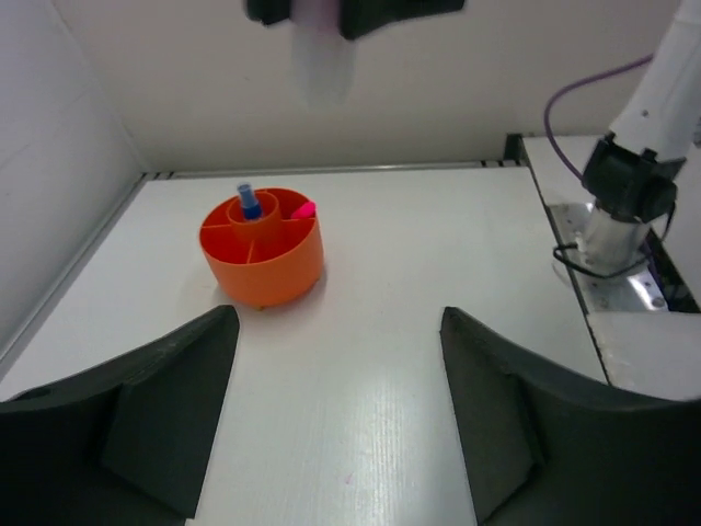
[request] Please report how much more distance separates the camera from point (291, 181) than from point (206, 320). Report lengths in cm. Just the number.
[reply] 63.2
[request] Point (286, 63) is further than point (340, 297) by how much? Report lengths in cm. Just the number.
[reply] 16.7
[request] what is distance of point (119, 498) to the camera
Report lengths in cm. Just the number.
[reply] 7.8
[request] For this image, determine the depth of point (229, 22). Report lengths in cm. Just the number.
[reply] 68.4
[request] Work out how far point (458, 169) is from the camera's viewpoint. Report lengths in cm. Just the number.
[reply] 74.0
